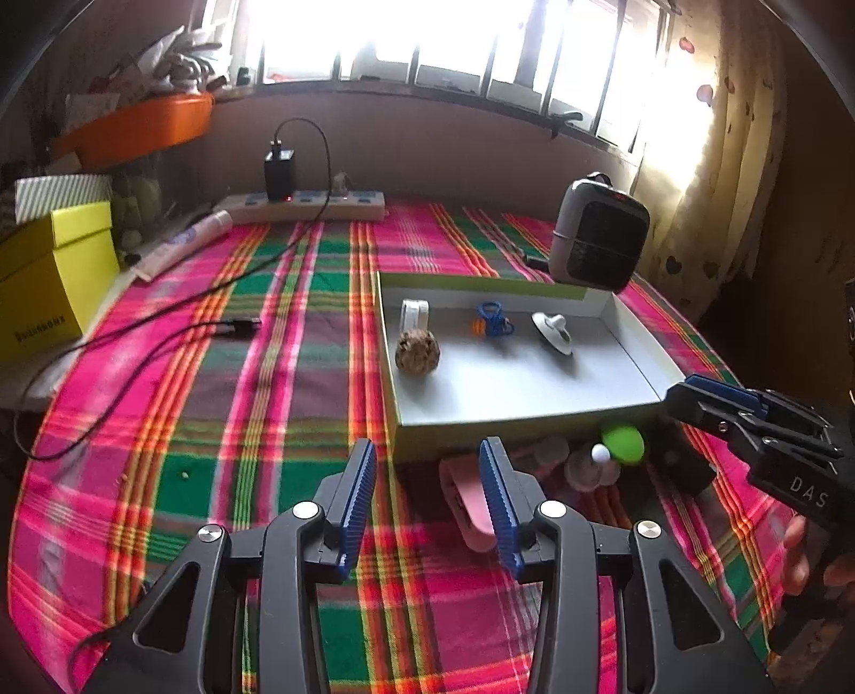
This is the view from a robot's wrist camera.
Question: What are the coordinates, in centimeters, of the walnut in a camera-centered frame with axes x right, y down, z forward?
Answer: (-0.7, -0.5, 20.2)

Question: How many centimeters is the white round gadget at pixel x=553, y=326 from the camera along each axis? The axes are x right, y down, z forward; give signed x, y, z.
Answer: (10.2, -3.0, 25.2)

